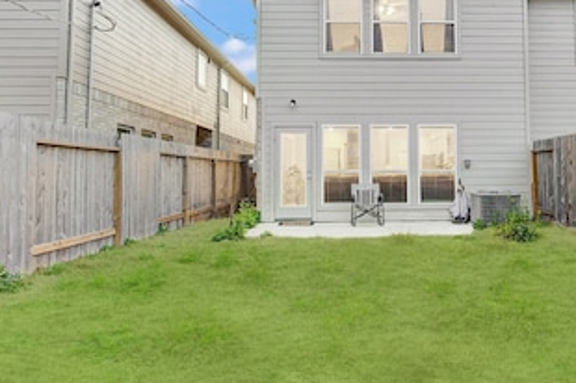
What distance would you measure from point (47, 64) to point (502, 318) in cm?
1040

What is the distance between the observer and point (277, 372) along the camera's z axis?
3.69 meters

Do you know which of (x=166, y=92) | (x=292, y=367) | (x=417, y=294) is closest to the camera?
(x=292, y=367)

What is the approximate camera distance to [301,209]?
44.1ft

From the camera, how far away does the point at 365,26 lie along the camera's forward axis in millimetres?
13375

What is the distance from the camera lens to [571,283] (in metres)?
5.94

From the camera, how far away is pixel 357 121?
13.3 m

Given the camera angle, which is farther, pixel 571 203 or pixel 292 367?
pixel 571 203

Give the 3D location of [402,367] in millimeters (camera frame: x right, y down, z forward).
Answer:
(730, 1097, 3685)

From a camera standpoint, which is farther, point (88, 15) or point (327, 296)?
point (88, 15)

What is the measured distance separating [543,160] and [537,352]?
9.70 meters

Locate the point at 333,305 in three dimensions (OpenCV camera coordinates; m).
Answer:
(0.44, 1.05, 5.46)

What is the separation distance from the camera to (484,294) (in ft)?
18.5

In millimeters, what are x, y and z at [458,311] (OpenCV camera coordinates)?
(1507, 1051, 5069)

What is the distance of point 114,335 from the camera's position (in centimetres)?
471

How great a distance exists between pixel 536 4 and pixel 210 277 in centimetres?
1136

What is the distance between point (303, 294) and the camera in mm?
6027

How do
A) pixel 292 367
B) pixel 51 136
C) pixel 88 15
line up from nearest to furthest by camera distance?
pixel 292 367
pixel 51 136
pixel 88 15

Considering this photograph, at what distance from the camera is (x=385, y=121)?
43.7 feet

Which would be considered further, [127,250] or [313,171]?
[313,171]

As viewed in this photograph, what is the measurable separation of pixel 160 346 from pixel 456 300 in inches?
107

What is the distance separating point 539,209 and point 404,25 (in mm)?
5324

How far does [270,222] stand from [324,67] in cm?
375
